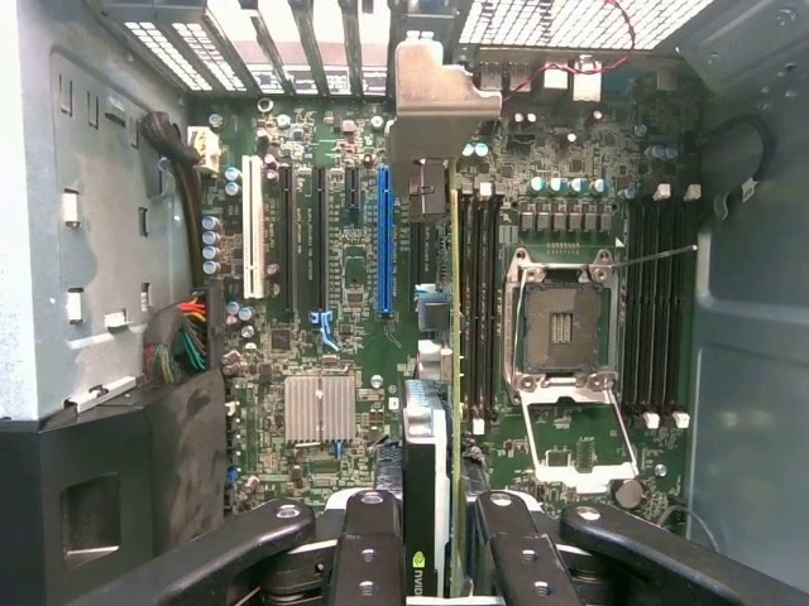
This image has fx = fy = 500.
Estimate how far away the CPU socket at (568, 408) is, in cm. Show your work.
True size ≈ 14.0 cm
Endpoints: (554, 263), (577, 492)
Apparent size = √((577 − 554)² + (492 − 263)²) = 230 px
Depth = focal length × true size ÷ apparent size = 500 × 14.0 ÷ 230 = 30.4 cm
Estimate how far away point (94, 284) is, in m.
0.21
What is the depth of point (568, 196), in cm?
32.1
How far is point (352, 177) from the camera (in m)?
0.31
